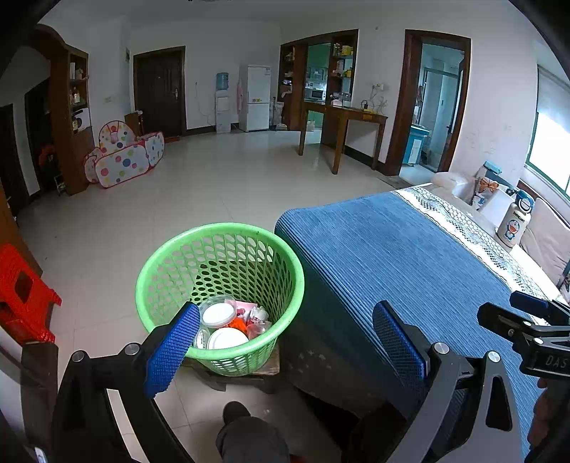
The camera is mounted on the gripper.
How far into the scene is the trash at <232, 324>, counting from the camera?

44 cm

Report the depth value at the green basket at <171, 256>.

36 cm

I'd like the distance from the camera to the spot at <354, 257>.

33 cm

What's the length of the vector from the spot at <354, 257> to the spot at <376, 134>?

283 cm

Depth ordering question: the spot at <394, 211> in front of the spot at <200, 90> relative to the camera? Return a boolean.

True

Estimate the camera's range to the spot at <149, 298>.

28 cm

